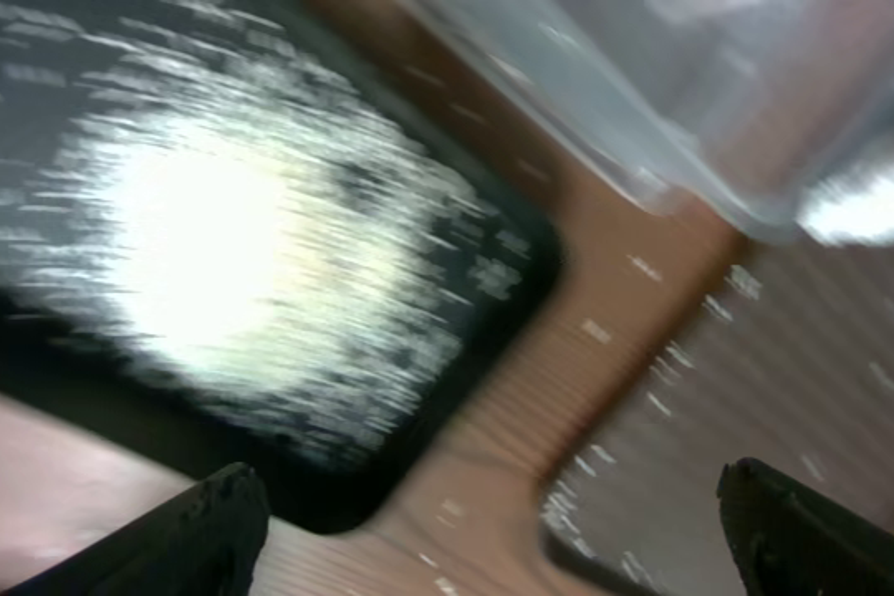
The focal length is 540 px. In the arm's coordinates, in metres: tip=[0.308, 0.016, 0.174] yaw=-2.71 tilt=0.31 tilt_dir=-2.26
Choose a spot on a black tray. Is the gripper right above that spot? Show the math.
Black tray: at (67, 381)
Going straight down, the gripper lands at: (381, 253)
Offset right in the image ≈ -0.143 m
Offset up in the image ≈ -0.050 m
Image right, in the arm's axes = (cos(yaw), sin(yaw)) = (cos(-2.71), sin(-2.71)) = (-0.908, -0.418)
Image up, in the arm's axes = (-sin(yaw), cos(yaw)) = (0.418, -0.908)
Move = offset right × image right + offset up × image up = -0.143 × (-0.908, -0.418) + (-0.050) × (0.418, -0.908) = (0.109, 0.105) m
Target = tip + move = (0.308, 0.016) + (0.109, 0.105) = (0.417, 0.121) m
Distance to move = √(0.109² + 0.105²) = 0.151 m
Lined up (within 0.02 m)? 0.151 ≥ 0.02, so no
